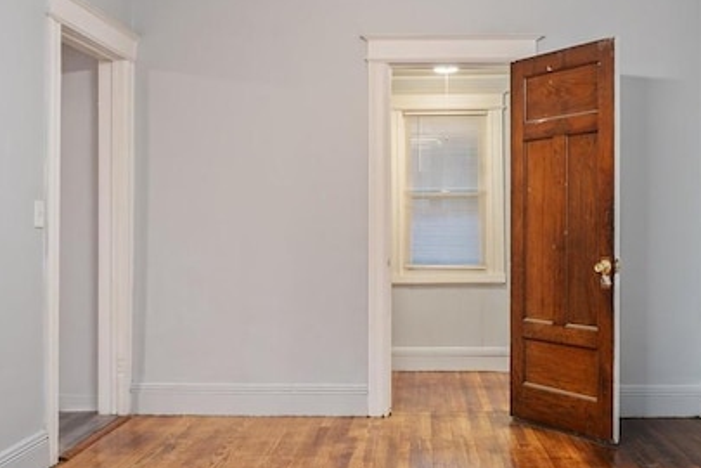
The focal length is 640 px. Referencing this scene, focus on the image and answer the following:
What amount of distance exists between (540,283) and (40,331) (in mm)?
2644

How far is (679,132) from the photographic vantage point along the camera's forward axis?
12.6 ft

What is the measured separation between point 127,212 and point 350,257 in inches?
55.5

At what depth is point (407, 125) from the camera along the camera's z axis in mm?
5448

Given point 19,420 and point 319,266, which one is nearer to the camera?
point 19,420

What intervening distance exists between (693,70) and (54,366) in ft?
12.9

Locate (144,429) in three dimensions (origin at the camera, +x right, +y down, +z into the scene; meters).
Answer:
(-1.19, 1.13, 3.78)

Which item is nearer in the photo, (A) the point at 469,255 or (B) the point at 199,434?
(B) the point at 199,434

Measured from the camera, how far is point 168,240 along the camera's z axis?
4109 millimetres

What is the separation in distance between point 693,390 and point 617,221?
1.32 metres

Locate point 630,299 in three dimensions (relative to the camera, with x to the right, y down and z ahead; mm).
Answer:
(1736, 402, 3848)

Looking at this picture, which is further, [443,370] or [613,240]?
[443,370]

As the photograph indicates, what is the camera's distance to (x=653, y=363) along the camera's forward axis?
12.6ft

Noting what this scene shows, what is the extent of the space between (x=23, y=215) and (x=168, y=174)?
1198 millimetres

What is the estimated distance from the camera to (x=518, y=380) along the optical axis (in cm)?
382

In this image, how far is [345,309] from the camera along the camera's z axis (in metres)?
4.01

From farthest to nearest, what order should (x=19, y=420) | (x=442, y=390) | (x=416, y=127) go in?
(x=416, y=127) > (x=442, y=390) > (x=19, y=420)

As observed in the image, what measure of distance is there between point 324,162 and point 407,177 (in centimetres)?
156

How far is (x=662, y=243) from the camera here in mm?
3839

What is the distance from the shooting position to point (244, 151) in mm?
4069

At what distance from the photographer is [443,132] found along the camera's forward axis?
542 centimetres

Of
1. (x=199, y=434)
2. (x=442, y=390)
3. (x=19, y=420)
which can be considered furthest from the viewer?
(x=442, y=390)

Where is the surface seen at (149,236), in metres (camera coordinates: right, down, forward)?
(-1.25, 0.02, 4.12)
